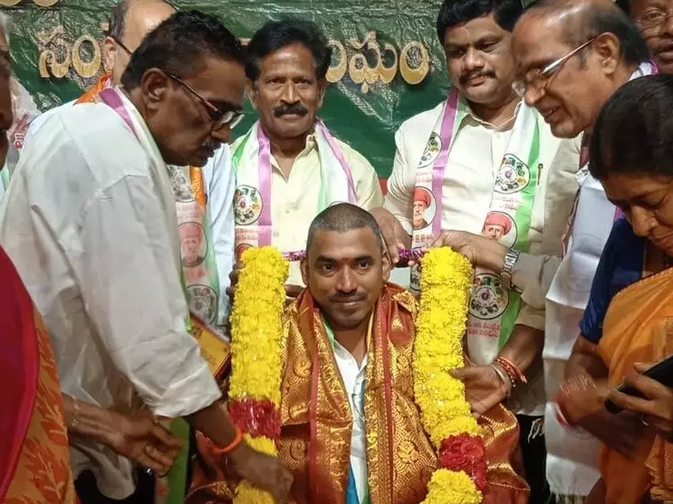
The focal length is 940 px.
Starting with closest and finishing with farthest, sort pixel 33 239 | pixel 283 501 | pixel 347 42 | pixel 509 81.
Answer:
1. pixel 33 239
2. pixel 283 501
3. pixel 509 81
4. pixel 347 42

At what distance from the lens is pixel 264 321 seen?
10.1 ft

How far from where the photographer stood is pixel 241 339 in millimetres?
3062

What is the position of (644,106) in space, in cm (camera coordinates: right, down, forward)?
(57, -27, 171)

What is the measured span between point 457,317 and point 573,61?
1026 millimetres

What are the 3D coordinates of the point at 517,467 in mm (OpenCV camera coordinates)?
(611, 727, 3125)

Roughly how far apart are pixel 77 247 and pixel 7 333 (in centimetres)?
44

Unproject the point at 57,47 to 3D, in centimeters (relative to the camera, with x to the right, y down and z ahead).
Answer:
(-131, -96, 451)

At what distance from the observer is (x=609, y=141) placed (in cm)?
176

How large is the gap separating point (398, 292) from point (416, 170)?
521 mm

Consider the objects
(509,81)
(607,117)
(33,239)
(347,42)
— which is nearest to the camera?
(607,117)

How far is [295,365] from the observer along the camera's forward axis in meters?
3.12

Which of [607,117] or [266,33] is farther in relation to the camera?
[266,33]

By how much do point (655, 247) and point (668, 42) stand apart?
1494mm

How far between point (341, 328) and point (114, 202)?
4.26 feet

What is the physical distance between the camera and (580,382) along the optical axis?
2.00 m

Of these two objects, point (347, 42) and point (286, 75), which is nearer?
point (286, 75)

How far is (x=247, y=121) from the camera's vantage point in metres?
4.49

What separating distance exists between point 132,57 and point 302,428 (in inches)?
51.5

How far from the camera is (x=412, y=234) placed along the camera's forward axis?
3512 millimetres

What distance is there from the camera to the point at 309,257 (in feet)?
10.5

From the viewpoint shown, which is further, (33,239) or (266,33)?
(266,33)

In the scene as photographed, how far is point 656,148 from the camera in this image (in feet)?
5.54
